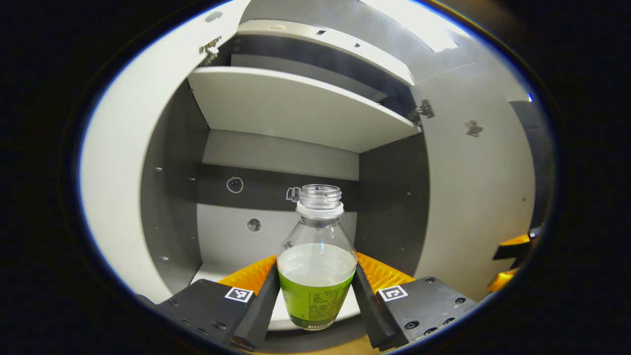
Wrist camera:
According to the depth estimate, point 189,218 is 27 cm from the camera.
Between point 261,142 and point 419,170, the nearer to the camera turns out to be point 419,170.
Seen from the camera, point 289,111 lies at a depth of 31 cm.
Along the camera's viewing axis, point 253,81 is 20 cm out.
